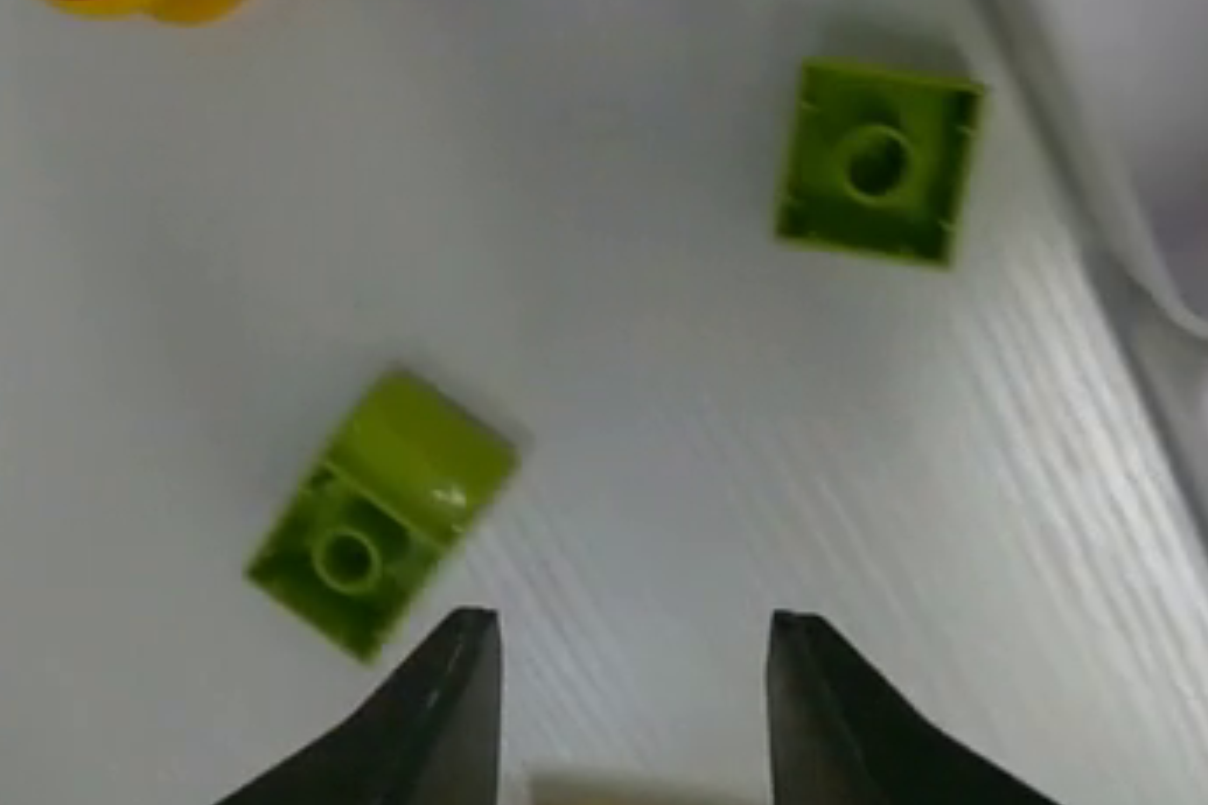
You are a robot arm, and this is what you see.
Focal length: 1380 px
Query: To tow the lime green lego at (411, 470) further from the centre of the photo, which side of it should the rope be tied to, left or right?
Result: left
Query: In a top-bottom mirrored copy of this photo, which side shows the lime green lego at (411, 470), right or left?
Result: left
